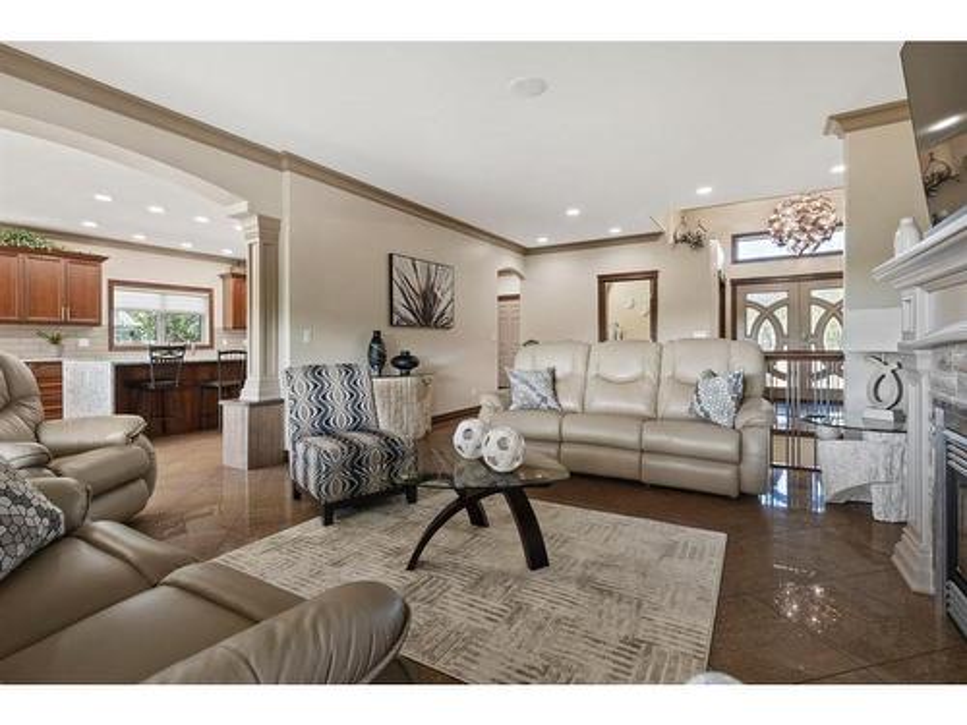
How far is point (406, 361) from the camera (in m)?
5.014
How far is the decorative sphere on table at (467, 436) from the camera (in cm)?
243.4
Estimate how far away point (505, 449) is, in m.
2.242
